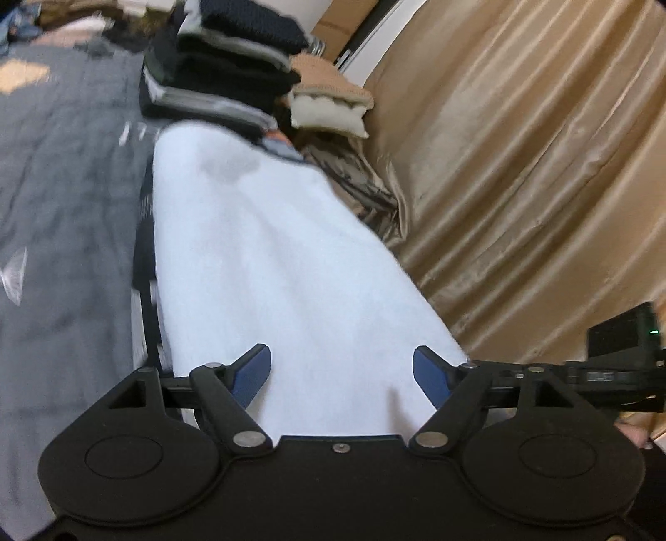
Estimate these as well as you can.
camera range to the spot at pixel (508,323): 85 centimetres
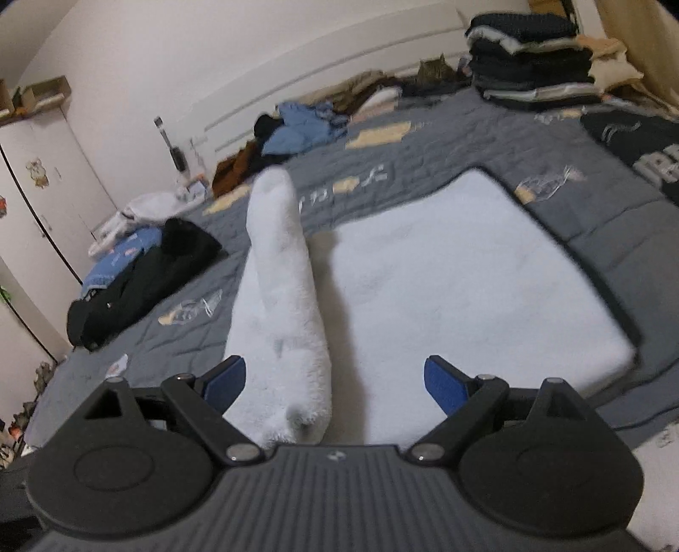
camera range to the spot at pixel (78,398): 41 centimetres
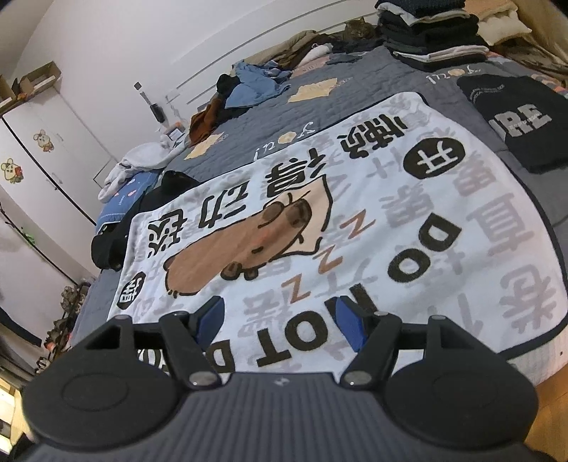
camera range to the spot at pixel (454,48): 52 centimetres
